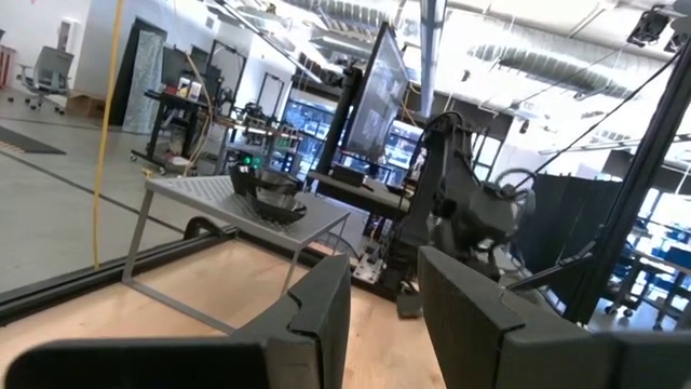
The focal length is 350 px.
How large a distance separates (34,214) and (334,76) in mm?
3565

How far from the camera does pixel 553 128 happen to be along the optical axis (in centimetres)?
449.8

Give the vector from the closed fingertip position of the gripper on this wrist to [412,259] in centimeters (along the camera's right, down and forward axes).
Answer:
(12.9, 11.5, 64.4)

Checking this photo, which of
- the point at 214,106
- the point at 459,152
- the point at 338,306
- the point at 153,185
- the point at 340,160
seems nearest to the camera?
the point at 338,306

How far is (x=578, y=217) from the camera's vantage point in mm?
3860

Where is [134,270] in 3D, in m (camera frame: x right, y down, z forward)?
(-0.314, 0.107, 0.509)

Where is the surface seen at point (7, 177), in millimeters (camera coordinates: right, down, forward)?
(-2560, -150, 2597)

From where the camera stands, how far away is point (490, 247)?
1.577ft

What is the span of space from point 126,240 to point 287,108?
3.083m

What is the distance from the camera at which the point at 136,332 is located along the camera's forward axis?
1.324 ft

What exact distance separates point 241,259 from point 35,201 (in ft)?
8.444

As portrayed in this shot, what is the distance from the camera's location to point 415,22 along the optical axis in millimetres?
3858

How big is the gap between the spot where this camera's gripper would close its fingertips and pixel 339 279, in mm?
30

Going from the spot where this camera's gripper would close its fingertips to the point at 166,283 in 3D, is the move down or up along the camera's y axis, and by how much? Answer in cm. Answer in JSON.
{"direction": "down", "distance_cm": 11.0}

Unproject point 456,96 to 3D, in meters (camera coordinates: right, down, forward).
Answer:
(1.462, -1.368, 4.726)

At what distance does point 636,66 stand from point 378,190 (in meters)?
3.709

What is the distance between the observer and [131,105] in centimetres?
459.3

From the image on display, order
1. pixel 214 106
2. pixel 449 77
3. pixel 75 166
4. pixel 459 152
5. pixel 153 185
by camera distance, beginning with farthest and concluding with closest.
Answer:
1. pixel 449 77
2. pixel 214 106
3. pixel 75 166
4. pixel 459 152
5. pixel 153 185

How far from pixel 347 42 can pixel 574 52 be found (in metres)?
2.719

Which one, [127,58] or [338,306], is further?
[127,58]

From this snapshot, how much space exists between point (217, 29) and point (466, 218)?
5324 mm

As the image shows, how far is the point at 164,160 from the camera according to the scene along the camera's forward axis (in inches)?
159.33

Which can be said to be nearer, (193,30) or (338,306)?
(338,306)

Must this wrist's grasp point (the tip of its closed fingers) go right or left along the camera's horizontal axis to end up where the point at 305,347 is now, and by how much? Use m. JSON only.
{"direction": "left", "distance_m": 0.016}

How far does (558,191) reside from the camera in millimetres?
4369

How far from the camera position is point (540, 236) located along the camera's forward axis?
4.448 meters
